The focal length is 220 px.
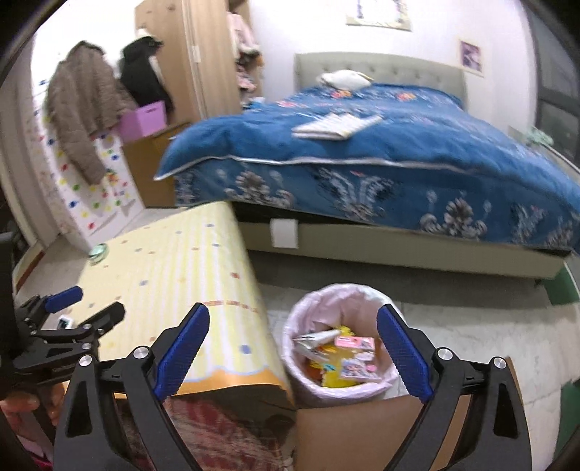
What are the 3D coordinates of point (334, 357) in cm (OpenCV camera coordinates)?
(9.1, 24.4, 44.4)

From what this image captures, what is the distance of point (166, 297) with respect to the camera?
1.118 ft

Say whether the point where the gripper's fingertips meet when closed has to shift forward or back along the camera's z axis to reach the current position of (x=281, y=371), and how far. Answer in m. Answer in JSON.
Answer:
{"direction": "forward", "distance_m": 0.186}

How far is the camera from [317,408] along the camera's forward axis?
0.972ft

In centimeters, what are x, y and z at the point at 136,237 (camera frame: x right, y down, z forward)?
(-42.5, -2.4, 50.2)

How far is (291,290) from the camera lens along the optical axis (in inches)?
33.65

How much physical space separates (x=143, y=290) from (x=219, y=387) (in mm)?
254

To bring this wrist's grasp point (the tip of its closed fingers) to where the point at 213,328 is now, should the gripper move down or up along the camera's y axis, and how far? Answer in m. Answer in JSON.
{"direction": "down", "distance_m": 0.082}

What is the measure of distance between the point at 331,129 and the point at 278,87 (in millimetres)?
2237

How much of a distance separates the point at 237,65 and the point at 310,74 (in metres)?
0.780

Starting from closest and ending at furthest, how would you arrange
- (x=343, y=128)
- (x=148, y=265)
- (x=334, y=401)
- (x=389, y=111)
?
(x=334, y=401) → (x=148, y=265) → (x=343, y=128) → (x=389, y=111)

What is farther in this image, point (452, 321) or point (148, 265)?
point (452, 321)

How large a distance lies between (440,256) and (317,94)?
5.734 ft

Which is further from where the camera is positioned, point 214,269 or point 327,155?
point 327,155

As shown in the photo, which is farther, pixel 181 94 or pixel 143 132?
pixel 181 94

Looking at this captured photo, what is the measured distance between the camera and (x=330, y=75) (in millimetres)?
1570

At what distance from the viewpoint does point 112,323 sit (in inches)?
5.06

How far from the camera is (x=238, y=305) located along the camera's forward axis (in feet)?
1.132

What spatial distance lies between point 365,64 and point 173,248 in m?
2.383

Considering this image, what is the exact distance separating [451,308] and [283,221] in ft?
2.361

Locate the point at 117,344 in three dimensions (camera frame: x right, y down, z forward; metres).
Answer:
(-0.296, 0.166, 0.263)

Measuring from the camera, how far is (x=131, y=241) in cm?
48.8

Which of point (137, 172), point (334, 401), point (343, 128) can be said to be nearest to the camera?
point (334, 401)

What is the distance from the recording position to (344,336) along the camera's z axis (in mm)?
489

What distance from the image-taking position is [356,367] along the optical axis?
0.388 m

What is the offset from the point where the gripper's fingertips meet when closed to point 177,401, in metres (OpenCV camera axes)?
(-0.156, 0.171, 0.087)

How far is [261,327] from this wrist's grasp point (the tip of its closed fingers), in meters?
0.243
